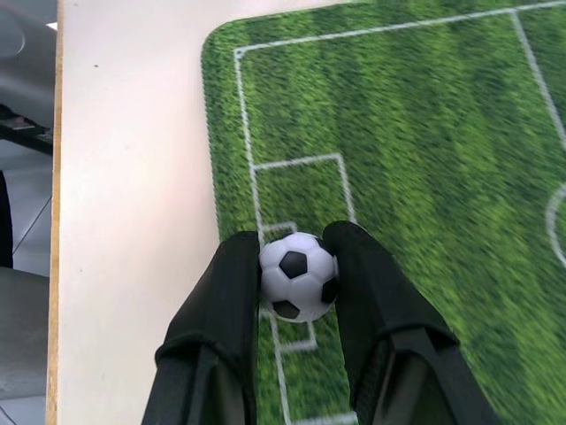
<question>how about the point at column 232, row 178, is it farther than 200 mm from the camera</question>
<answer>no</answer>
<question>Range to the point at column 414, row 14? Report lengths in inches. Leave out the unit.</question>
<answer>5.2</answer>
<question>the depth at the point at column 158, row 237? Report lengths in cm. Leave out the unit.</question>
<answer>11.7</answer>
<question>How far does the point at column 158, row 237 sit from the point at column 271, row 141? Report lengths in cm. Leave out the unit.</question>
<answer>5.0</answer>
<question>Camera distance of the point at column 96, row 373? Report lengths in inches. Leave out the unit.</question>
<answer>4.2</answer>
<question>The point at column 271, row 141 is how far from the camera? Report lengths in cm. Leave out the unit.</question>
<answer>12.1</answer>
